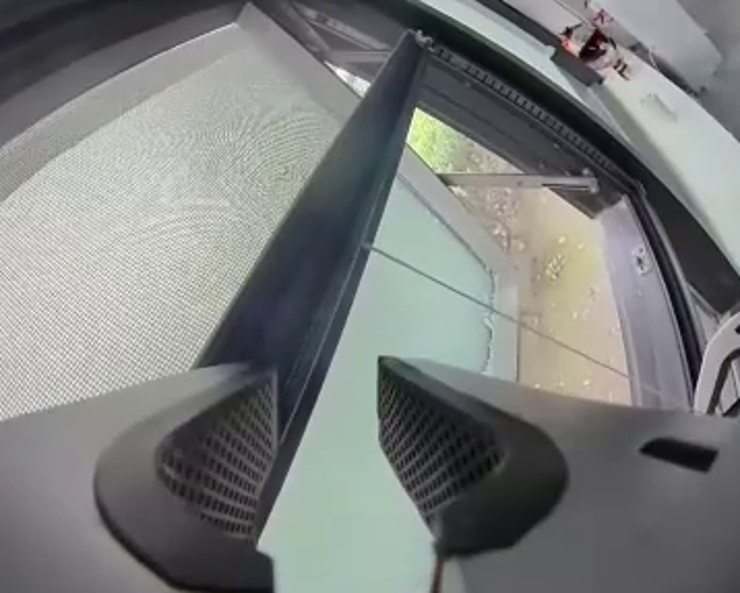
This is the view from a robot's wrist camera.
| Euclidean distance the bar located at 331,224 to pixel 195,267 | 20.3cm |
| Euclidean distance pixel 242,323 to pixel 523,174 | 57.6cm |
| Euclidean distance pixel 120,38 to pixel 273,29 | 27.4cm |
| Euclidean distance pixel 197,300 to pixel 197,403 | 23.0cm |
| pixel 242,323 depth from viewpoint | 12.0cm |
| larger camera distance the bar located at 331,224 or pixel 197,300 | pixel 197,300 |
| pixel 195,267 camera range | 27.8cm |
